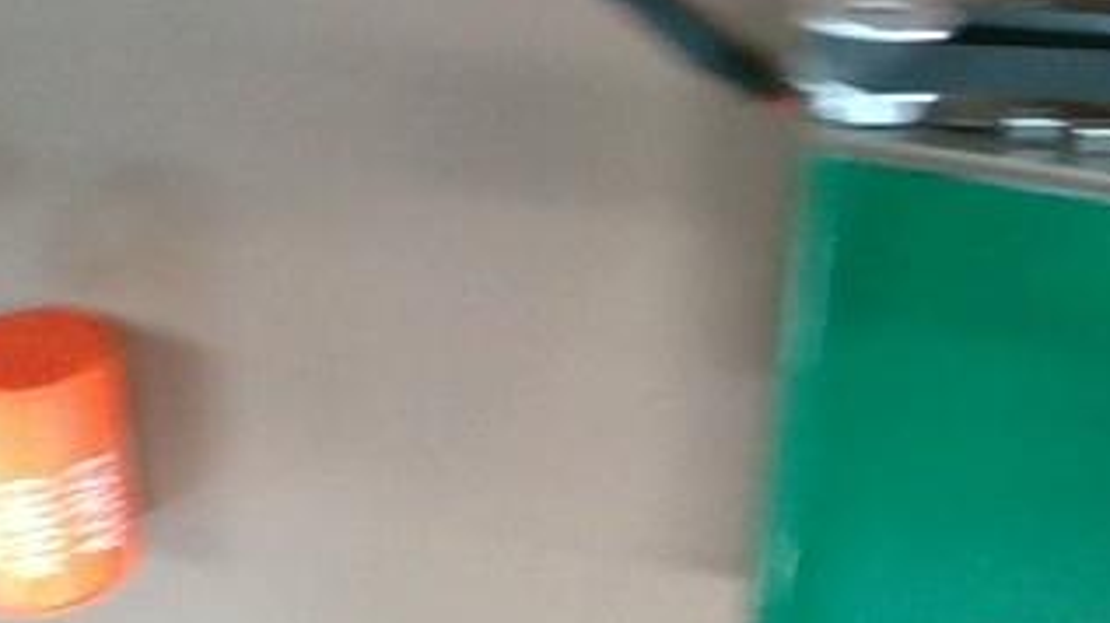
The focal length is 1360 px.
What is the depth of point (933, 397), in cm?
28.6
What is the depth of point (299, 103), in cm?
36.3
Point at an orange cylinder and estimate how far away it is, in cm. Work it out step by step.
Pixel: (29, 386)
Endpoints: (22, 313), (52, 613)
Size in the image = sqrt((52 - 22)**2 + (613 - 313)**2) = 301 px
Real size ~ 8.9 cm
Distance = focal length * real size / size in the image = 1360 * 8.9 / 301 = 40.2 cm
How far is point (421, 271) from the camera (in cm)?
37.8
